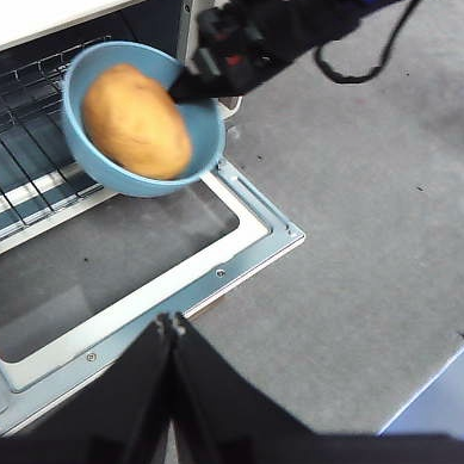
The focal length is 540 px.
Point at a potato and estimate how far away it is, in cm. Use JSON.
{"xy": [132, 119], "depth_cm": 38.9}
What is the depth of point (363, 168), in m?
0.566
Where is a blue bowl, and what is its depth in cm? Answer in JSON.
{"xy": [204, 124], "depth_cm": 43.3}
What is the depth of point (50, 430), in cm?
7.8
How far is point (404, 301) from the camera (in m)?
0.478
